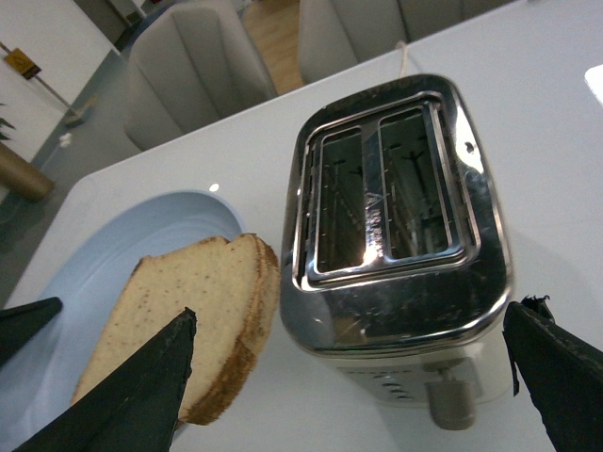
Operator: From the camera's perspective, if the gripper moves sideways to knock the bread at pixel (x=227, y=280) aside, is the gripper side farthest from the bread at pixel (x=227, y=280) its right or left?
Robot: Right
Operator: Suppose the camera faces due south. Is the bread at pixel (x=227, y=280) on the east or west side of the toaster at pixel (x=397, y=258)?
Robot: East
